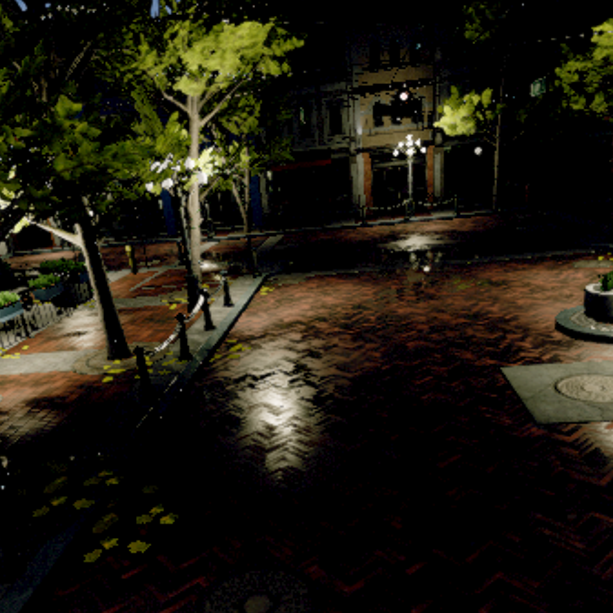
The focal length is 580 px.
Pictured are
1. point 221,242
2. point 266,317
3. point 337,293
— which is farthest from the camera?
point 221,242

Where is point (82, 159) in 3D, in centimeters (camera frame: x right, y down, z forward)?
(-169, -107, 457)

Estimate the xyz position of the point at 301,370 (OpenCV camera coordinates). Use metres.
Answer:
(-0.10, 1.11, 9.78)

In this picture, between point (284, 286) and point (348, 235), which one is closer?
point (284, 286)

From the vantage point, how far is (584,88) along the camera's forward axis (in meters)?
15.3

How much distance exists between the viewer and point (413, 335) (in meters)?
11.1

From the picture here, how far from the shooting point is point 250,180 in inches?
1188

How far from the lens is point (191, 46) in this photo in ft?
42.8

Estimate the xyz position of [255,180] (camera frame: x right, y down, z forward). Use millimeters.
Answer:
(-2815, -6532, 32974)

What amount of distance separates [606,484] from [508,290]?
8648 millimetres

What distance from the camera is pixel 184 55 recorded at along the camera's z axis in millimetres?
13086

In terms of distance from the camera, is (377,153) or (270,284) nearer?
(270,284)

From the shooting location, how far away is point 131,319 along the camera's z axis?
1420 centimetres

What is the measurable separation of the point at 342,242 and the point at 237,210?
35.8ft

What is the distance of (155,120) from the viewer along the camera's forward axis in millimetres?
14423

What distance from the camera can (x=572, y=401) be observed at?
24.9 feet

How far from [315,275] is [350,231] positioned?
10.1 meters

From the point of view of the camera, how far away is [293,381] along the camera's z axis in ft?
30.5

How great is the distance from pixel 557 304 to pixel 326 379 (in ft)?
19.0

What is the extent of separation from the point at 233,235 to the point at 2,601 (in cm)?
2610

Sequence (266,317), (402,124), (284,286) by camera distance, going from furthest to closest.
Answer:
(402,124)
(284,286)
(266,317)

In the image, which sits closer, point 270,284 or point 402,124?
point 270,284

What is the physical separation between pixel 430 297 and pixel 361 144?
20082mm
